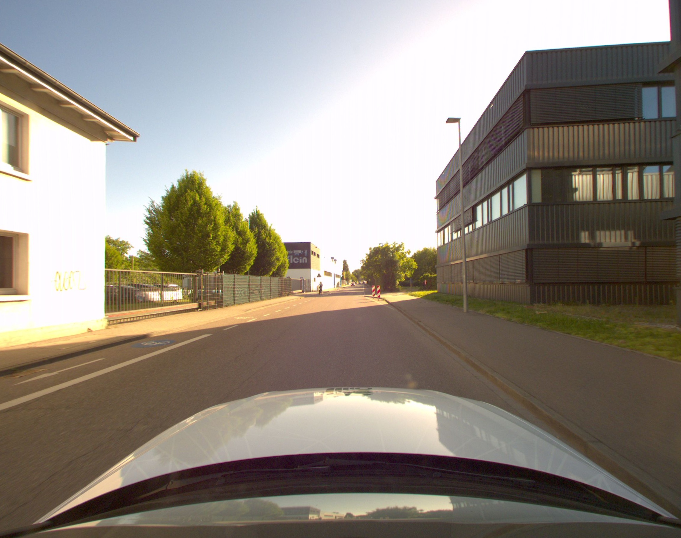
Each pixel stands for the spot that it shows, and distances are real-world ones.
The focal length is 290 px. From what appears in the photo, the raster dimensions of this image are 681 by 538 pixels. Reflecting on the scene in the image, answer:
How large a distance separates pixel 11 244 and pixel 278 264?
19628 millimetres

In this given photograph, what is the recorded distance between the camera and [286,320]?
39.3 ft

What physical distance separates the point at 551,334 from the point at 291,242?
141 ft

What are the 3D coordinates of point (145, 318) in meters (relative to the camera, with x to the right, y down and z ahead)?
(-8.80, 2.24, 12.97)

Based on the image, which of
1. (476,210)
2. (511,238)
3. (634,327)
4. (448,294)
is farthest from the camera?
(448,294)

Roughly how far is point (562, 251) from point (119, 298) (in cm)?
1809

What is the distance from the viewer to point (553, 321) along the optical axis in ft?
27.3

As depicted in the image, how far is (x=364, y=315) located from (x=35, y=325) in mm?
10701

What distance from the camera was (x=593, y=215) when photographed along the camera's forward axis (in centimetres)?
1244

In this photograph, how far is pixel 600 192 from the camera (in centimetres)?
1459

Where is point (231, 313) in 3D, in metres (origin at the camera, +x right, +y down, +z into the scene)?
(-5.86, 2.37, 15.29)

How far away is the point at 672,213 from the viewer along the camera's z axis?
21.6 feet

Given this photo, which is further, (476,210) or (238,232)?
(238,232)

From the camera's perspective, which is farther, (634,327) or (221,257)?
(221,257)

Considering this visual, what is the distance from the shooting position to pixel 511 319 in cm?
985

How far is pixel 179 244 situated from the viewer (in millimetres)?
15259

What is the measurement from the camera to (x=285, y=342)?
745 cm

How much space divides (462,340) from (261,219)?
76.1 ft

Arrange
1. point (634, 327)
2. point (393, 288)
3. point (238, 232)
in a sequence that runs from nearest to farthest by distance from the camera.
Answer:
point (634, 327) → point (238, 232) → point (393, 288)

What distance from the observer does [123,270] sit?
10809 millimetres

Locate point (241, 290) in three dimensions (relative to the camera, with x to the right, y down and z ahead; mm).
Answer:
(-7027, 1559, 20352)

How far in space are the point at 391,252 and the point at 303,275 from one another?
15.3 meters

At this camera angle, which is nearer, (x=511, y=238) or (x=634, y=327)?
(x=634, y=327)
